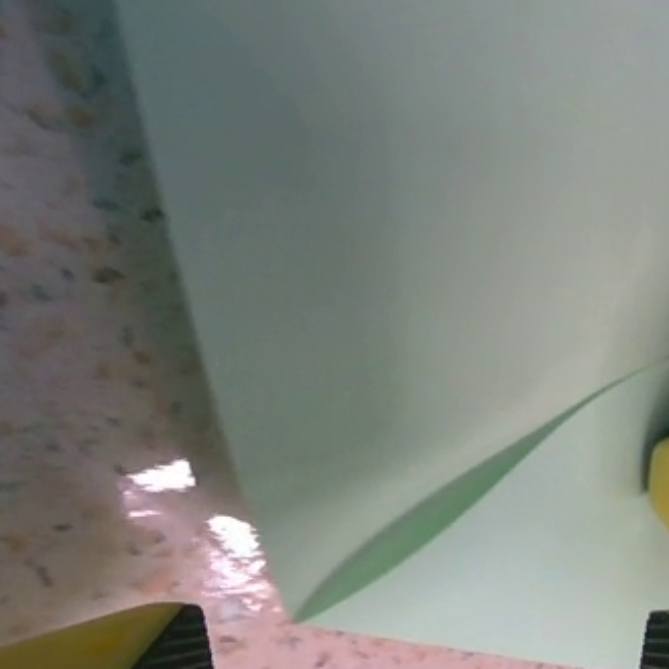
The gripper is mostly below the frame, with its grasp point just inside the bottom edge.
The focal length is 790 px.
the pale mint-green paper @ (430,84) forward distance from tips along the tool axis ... 4.4 cm
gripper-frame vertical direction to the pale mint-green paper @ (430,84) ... up
